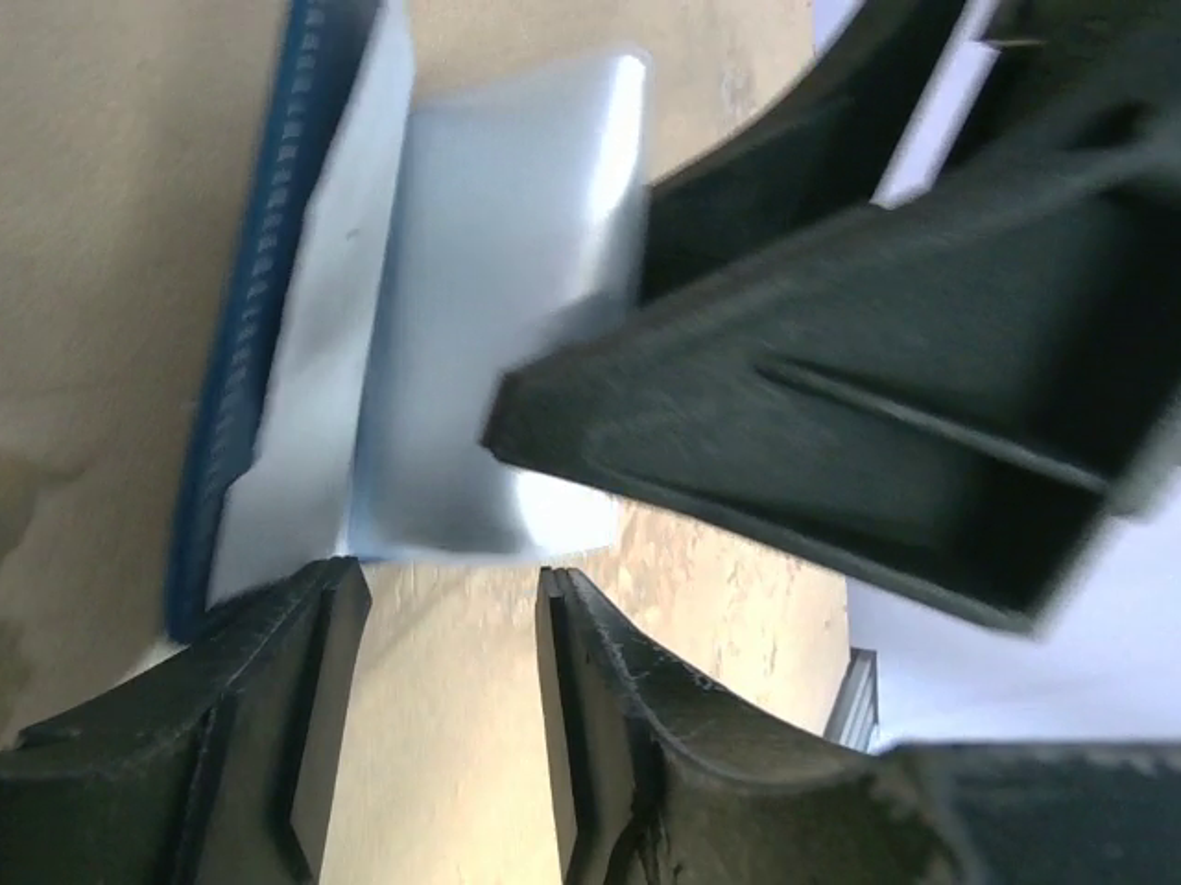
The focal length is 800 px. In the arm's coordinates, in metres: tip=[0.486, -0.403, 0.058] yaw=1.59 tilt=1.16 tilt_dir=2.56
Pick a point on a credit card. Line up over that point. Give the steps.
Credit card: pixel (488, 277)
Spot straight below the gripper: (378, 568)
Offset right in the picture ≈ 0.005 m
Offset up in the picture ≈ 0.057 m
Picture right, in the arm's axes = (cos(yaw), sin(yaw)) = (cos(1.59), sin(1.59)) = (-0.019, 1.000)
Picture up, in the arm's axes = (-sin(yaw), cos(yaw)) = (-1.000, -0.019)
Move = offset right × picture right + offset up × picture up = 0.005 × (-0.019, 1.000) + 0.057 × (-1.000, -0.019) = (-0.057, 0.004) m
New position = tip + move = (0.486, -0.403) + (-0.057, 0.004) = (0.429, -0.399) m
Length of the move = √((-0.057)² + 0.004²) = 0.057 m
Lined up before the move (within 0.02 m)? 0.057 ≥ 0.02, so no
